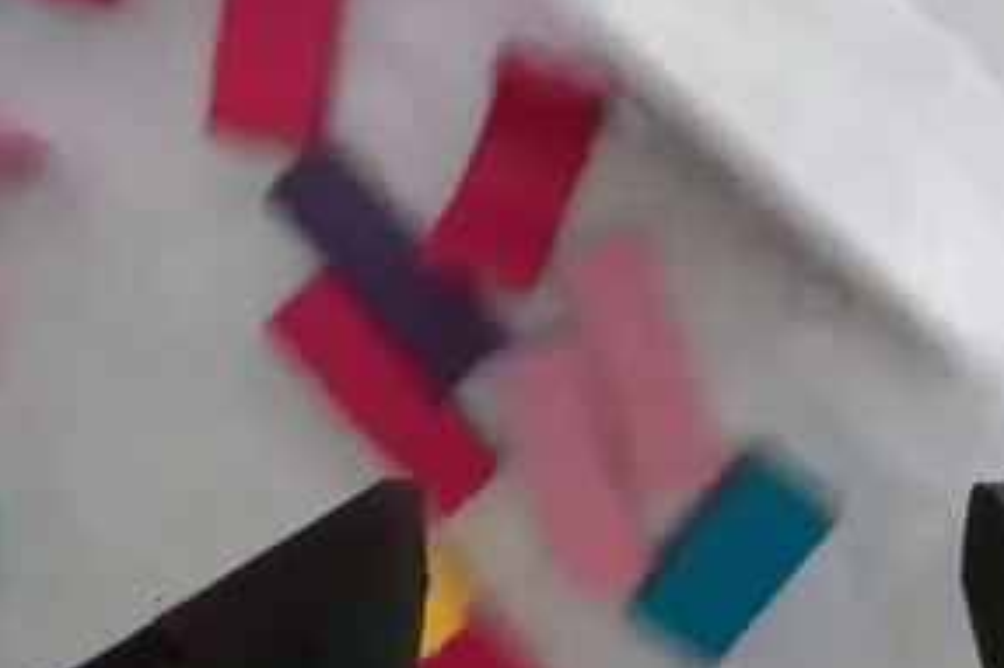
In the image, should the blue block at (760, 522) move up or down to reach the red block at (278, 5)? up
In the photo, does the red block at (278, 5) lie right or left of the blue block at (760, 522)? left
Is the blue block at (760, 522) more than 2 centimeters wide from edge to edge? yes
